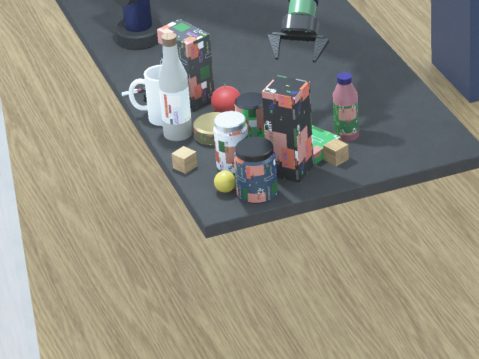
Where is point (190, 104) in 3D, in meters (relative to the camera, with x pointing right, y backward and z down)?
(-0.104, -3.986, -0.159)

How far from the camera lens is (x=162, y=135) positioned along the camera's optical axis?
3.92m

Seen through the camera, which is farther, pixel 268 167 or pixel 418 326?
pixel 418 326

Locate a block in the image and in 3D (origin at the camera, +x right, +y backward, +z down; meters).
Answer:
(184,159), at (-0.110, -3.773, -0.040)

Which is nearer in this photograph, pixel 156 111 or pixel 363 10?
pixel 156 111

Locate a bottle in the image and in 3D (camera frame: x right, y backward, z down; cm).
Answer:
(174, 92), at (-13.3, -383.5, -17.8)

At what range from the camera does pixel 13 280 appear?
358.7 cm

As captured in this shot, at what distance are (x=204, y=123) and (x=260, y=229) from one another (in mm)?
1386

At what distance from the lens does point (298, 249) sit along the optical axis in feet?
16.89

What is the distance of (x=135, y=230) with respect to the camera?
527.2 cm

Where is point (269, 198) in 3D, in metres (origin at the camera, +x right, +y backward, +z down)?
(0.059, -3.680, 0.037)

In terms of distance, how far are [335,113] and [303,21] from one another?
0.655ft

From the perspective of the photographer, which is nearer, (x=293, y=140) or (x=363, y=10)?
(x=293, y=140)

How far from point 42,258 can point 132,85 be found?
4.450 ft

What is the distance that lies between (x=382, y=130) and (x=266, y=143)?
1.094ft

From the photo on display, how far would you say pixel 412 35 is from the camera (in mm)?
6121

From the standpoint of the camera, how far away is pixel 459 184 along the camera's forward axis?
17.609ft

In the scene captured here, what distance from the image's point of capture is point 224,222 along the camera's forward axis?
3.64 m

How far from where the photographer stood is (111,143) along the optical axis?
567.1 centimetres
